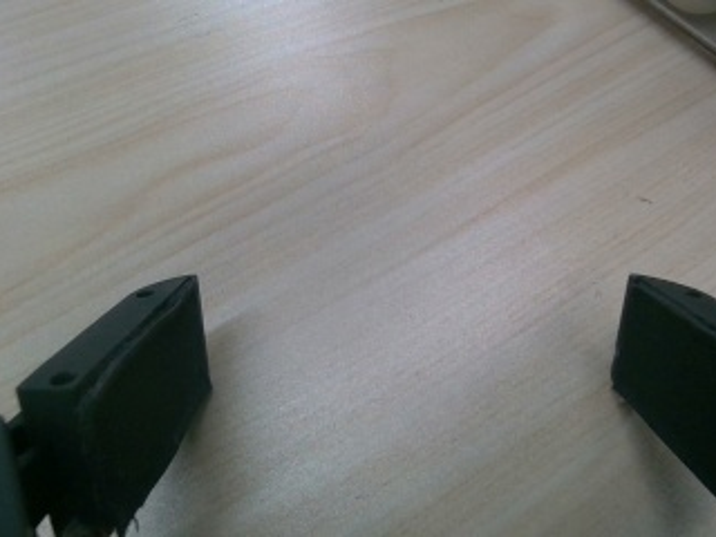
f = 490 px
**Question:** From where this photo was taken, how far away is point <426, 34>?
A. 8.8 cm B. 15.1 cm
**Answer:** B

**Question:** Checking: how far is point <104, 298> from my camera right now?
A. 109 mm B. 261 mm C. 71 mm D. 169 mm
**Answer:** A

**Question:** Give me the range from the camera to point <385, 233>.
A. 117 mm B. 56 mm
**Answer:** A

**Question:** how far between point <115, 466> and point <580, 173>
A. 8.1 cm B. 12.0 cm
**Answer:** B

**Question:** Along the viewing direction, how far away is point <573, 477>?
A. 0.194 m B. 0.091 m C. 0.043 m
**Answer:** B

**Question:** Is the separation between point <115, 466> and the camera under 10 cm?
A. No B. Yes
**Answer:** B

